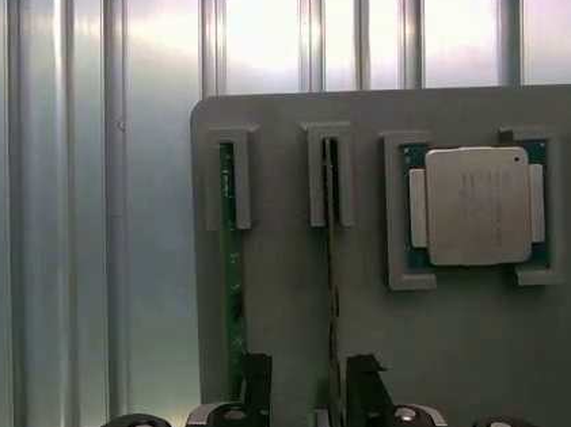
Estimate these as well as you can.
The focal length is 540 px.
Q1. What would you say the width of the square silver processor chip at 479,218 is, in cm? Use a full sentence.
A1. Width-wise, the square silver processor chip at 479,218 comes in at 3.7 centimeters.

